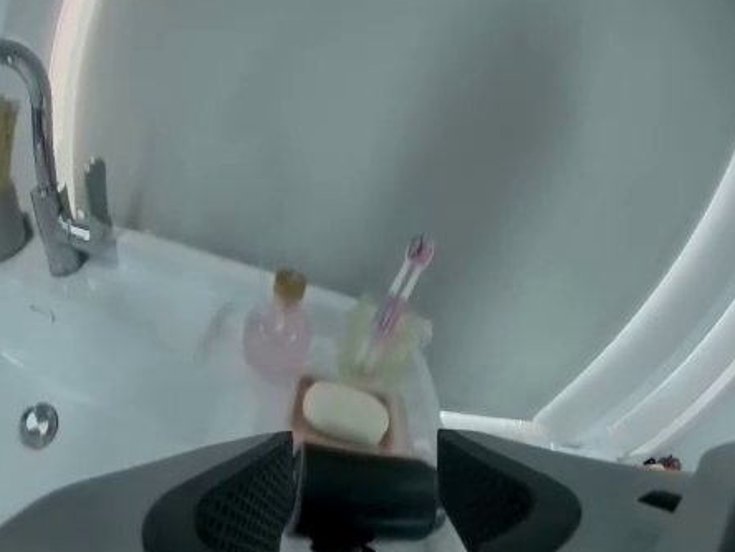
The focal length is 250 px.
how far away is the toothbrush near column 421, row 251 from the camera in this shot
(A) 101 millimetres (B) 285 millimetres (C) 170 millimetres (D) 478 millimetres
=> B
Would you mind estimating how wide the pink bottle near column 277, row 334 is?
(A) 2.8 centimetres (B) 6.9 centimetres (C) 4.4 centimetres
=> B
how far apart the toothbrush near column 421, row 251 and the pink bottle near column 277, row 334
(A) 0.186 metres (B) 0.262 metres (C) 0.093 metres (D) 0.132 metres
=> A
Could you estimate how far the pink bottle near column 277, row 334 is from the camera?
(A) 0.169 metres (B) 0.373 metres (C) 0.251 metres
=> C
